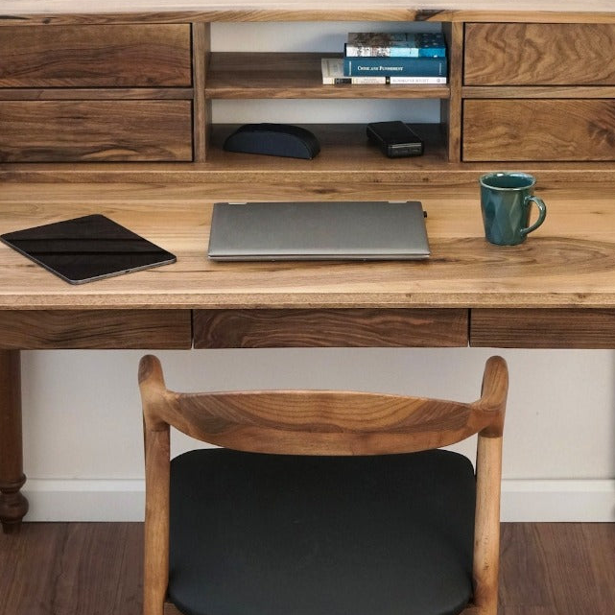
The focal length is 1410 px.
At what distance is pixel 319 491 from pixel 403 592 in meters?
0.24

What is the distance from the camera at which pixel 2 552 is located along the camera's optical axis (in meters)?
2.72

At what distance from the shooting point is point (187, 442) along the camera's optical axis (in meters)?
2.79

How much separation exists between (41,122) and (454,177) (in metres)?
0.69

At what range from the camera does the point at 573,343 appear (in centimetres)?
196

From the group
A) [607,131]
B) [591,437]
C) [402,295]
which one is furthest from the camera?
[591,437]

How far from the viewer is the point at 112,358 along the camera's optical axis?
8.88 ft

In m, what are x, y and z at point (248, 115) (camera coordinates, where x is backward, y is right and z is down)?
(-2.54, -0.11, -0.35)

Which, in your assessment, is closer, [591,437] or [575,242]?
[575,242]

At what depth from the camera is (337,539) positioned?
1848mm

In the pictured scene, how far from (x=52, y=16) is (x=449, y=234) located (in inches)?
28.7

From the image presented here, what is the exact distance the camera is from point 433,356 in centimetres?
268

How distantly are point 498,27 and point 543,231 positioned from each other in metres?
0.38

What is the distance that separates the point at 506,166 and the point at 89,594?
108 centimetres

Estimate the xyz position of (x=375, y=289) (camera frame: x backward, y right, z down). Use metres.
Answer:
(-1.92, 0.09, -0.02)

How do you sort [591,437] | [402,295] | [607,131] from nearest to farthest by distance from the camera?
[402,295]
[607,131]
[591,437]

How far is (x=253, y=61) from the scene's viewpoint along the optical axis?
8.05 feet

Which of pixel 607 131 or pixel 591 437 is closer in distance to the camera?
pixel 607 131

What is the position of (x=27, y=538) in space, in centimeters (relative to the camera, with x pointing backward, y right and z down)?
(-276, -55, 46)

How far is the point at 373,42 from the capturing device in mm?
2324

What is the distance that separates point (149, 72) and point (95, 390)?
71 centimetres

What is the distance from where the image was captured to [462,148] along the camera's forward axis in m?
2.34

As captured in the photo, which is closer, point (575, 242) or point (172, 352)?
point (575, 242)
